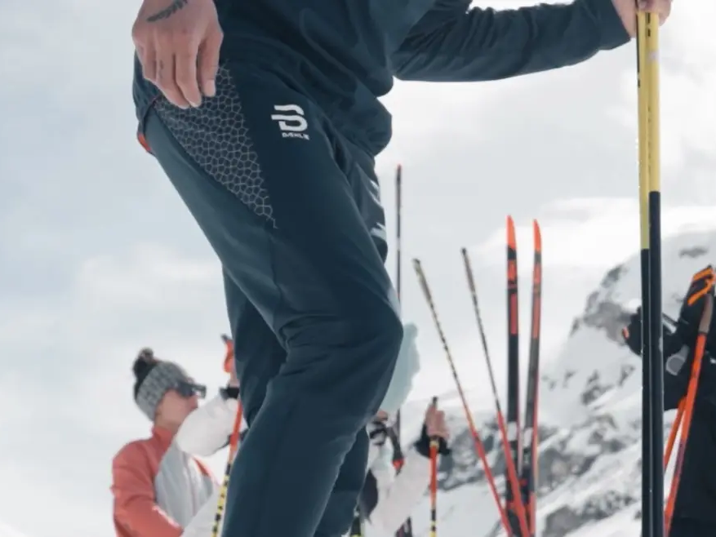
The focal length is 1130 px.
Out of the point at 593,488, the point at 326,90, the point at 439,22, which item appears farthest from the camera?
the point at 593,488

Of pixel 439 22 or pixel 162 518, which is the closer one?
pixel 439 22

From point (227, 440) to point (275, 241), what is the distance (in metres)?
2.97

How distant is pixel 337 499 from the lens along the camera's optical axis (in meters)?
1.71

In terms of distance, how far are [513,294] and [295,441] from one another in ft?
16.5

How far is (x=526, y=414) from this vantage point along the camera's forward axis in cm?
630

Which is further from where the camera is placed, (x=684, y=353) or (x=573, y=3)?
(x=684, y=353)

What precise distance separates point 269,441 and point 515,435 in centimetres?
454

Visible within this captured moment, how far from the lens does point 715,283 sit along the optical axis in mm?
3876

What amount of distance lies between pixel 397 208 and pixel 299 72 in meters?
6.30

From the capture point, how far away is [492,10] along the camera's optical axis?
2.28m

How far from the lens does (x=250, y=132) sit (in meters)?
1.56

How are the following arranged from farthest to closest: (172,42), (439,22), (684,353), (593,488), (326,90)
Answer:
1. (593,488)
2. (684,353)
3. (439,22)
4. (326,90)
5. (172,42)

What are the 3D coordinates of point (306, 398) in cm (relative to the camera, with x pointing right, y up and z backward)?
(-6, -16, -142)

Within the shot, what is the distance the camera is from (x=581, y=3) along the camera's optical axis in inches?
88.7

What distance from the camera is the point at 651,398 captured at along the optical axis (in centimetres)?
149

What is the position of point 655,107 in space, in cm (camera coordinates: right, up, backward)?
(46, 25, -177)

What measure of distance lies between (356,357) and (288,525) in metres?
0.22

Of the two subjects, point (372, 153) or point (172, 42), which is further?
point (372, 153)

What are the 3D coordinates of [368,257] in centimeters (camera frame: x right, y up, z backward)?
(1, 1, -151)

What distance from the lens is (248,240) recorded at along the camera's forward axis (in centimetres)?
154

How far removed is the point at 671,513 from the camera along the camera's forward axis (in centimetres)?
350

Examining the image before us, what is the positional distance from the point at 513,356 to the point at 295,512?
5.11m
